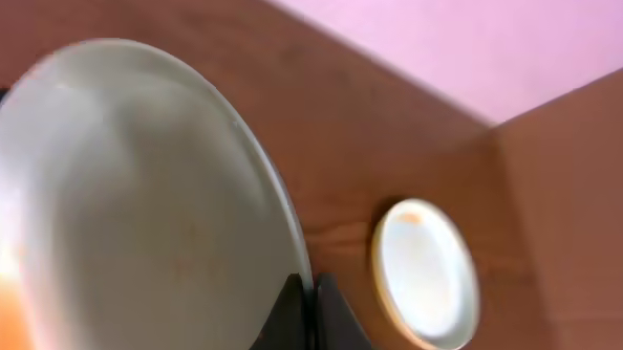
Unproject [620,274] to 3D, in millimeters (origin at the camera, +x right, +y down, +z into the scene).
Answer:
(490, 157, 552)

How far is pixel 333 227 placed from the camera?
1.321ft

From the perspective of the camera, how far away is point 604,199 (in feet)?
1.948

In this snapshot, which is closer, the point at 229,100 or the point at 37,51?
the point at 37,51

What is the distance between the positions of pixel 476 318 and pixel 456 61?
0.426 meters

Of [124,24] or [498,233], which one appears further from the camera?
[498,233]

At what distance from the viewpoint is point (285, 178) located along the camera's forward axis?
39.0cm

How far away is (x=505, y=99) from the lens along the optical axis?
2.318 feet

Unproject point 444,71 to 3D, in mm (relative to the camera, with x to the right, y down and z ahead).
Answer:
(245, -191, 636)

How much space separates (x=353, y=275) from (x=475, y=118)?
0.535 meters

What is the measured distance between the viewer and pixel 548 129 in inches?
27.44

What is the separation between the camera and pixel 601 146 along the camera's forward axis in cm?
61.8

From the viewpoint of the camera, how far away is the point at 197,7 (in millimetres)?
409

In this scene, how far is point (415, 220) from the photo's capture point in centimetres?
48.5

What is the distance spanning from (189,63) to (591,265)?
69.8cm

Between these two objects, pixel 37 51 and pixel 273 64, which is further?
pixel 273 64

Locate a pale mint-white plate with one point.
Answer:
[126,218]

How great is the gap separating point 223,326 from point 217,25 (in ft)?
1.256
